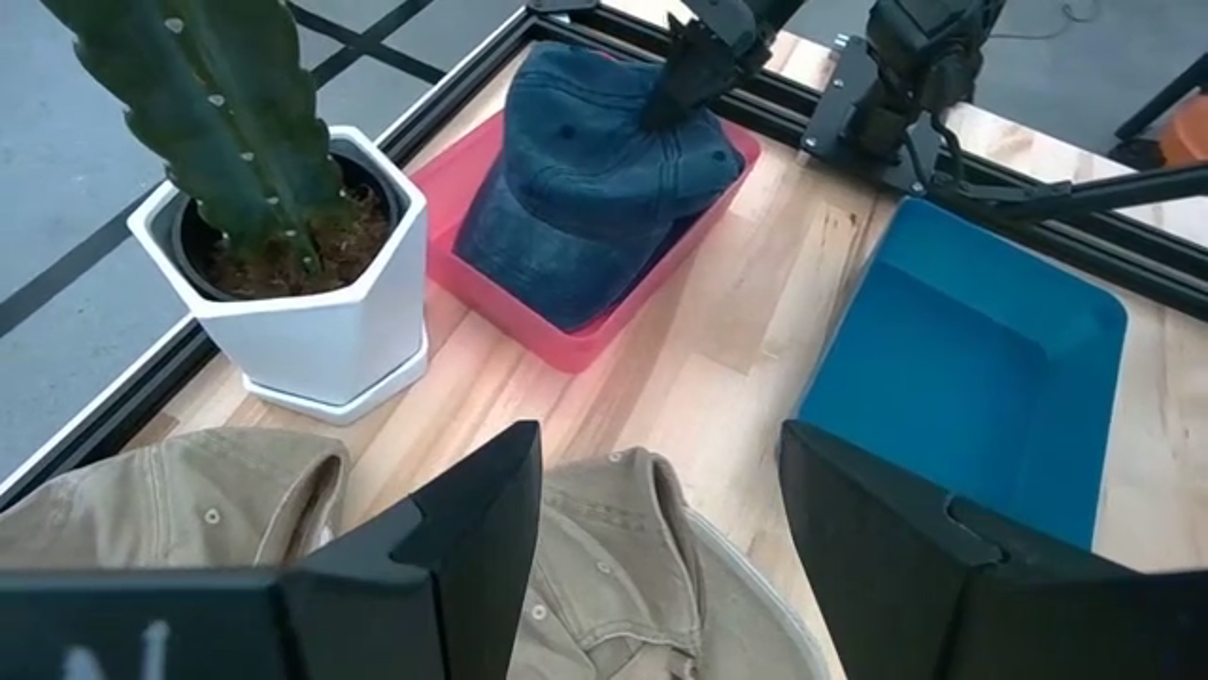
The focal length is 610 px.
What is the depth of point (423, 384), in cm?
43.6
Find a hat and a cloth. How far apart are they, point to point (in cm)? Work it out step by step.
Hat: at (597, 189), depth ≈ 41.7 cm
Cloth: at (652, 605), depth ≈ 35.8 cm
Gap in the image plane ≈ 26.1 cm
Depth gap = 41.7 − 35.8 = 5.9 cm
Total distance = √(gap in the image plane² + depth gap²) = √(26.1² + 5.9²) = 26.8 cm
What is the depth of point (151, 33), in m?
0.193
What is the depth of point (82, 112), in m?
1.692
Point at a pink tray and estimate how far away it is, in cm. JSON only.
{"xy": [450, 178], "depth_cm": 47.6}
